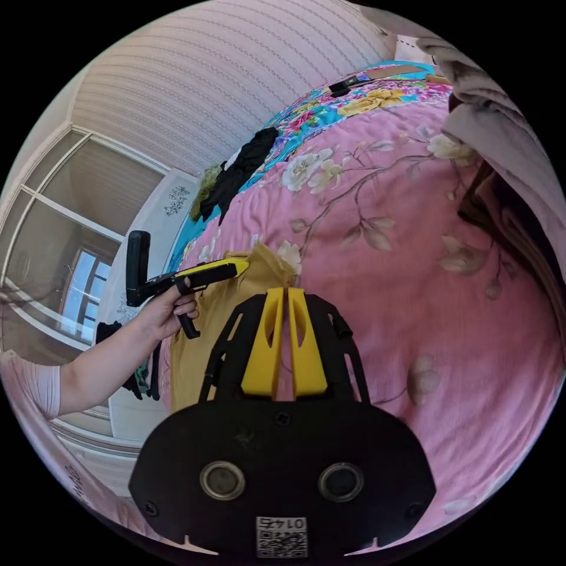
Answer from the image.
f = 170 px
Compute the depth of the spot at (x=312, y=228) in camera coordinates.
24.8 cm
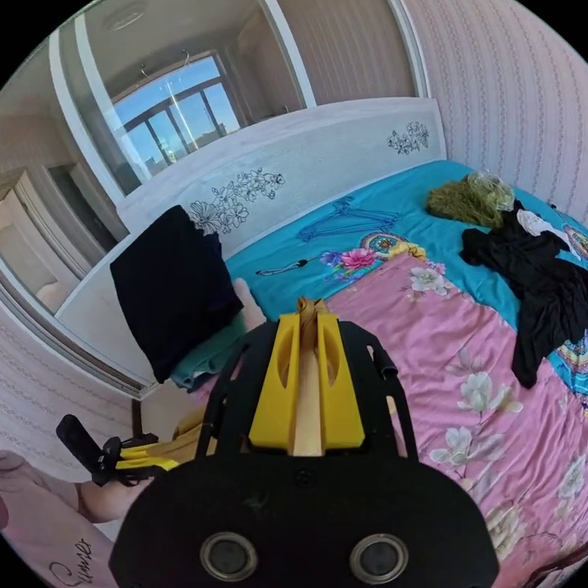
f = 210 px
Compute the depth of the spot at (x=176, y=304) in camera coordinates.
47.1 cm
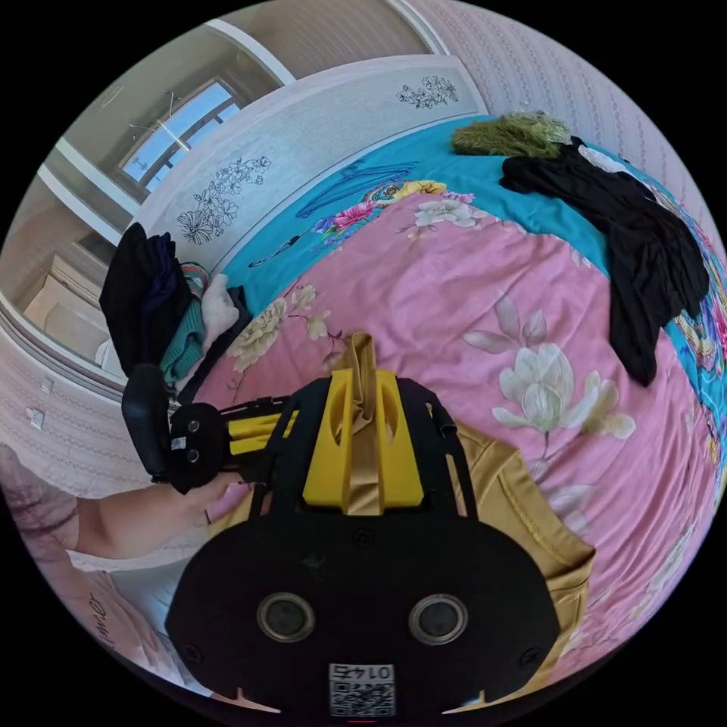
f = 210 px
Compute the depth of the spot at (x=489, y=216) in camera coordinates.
29.3 cm
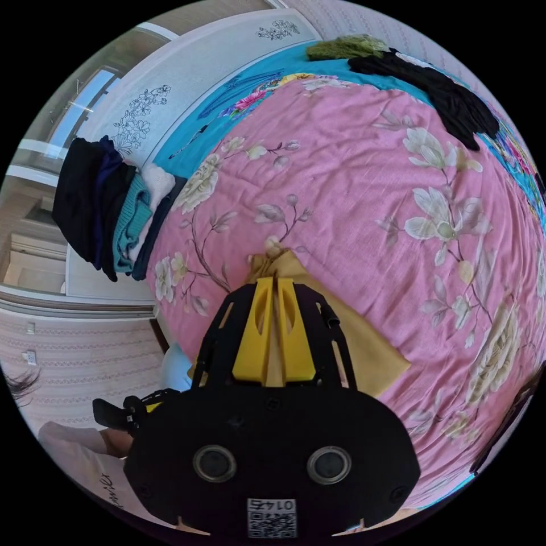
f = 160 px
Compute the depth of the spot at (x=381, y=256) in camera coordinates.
19.0 cm
